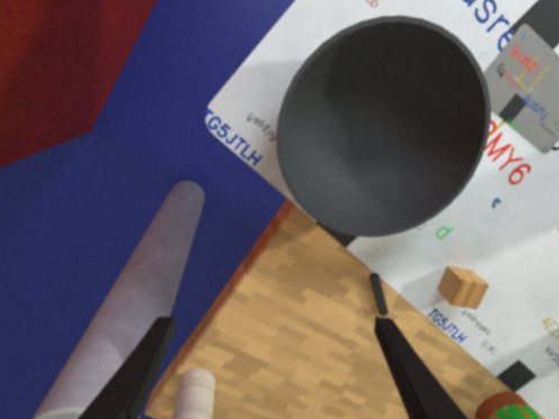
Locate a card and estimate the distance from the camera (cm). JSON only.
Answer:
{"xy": [531, 88], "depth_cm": 26.3}

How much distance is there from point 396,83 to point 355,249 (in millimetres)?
131

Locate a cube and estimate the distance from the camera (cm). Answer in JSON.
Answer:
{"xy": [462, 288], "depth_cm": 29.2}

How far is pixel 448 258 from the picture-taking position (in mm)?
309

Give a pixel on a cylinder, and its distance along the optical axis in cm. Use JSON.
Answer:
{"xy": [194, 399], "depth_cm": 29.6}

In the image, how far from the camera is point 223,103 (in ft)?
0.812

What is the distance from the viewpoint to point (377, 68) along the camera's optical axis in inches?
9.46

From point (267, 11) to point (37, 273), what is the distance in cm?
90.6

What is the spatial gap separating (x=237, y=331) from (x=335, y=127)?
0.628 ft

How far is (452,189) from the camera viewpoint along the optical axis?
0.236 meters

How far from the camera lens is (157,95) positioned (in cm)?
85.9

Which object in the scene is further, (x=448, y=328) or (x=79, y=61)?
(x=79, y=61)

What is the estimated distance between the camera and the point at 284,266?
298mm

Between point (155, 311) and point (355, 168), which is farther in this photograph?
point (155, 311)

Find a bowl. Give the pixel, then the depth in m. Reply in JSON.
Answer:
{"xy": [383, 126], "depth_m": 0.259}

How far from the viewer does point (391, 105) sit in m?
0.255

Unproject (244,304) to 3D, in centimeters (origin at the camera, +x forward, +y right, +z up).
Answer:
(30.8, -3.0, -8.1)

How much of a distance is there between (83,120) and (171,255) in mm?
409

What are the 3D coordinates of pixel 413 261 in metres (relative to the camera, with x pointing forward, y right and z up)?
(0.307, 0.113, -0.044)

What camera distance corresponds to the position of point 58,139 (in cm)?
70.6

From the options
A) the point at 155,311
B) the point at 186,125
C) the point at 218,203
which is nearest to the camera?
the point at 155,311
